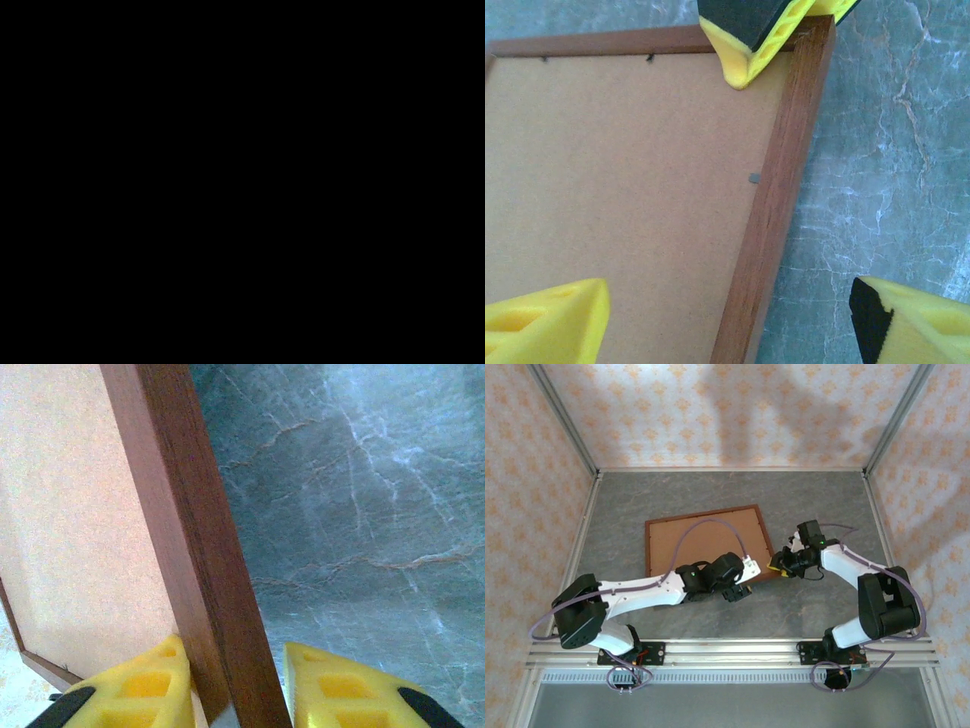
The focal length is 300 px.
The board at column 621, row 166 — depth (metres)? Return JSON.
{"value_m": 0.209}
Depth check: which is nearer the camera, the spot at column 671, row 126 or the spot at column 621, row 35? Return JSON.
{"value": "spot at column 671, row 126"}
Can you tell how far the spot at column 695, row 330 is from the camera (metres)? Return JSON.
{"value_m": 0.156}
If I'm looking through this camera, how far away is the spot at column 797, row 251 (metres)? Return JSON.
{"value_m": 0.187}
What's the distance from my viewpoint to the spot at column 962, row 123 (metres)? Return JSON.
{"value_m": 0.179}
